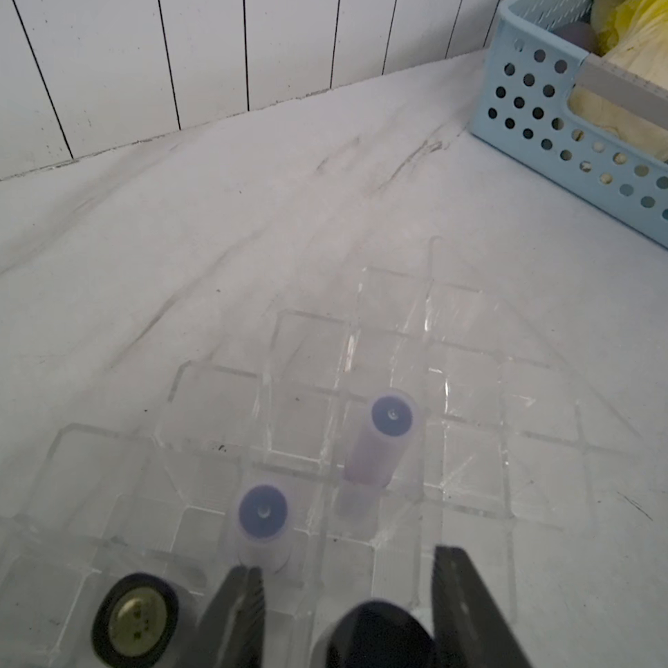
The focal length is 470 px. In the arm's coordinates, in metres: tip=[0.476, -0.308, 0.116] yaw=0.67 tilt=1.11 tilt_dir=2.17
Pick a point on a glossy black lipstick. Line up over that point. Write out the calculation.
Glossy black lipstick: pixel (377, 665)
Going straight down, the gripper lands at: (287, 627)
Gap right in the picture ≈ 0.008 m
Gap up in the picture ≈ -0.014 m
Picture right, in the arm's axes = (cos(yaw), sin(yaw)) = (cos(0.67), sin(0.67)) = (0.784, 0.621)
Picture up, in the arm's axes = (-sin(yaw), cos(yaw)) = (-0.621, 0.784)
Move = gap right × picture right + gap up × picture up = 0.008 × (0.784, 0.621) + (-0.014) × (-0.621, 0.784) = (0.015, -0.006) m
Target = tip + move = (0.476, -0.308) + (0.015, -0.006) = (0.491, -0.314) m
Distance to move = √(0.015² + (-0.006)²) = 0.016 m
Lined up to begin with (within 0.02 m)? 0.016 < 0.02, so yes
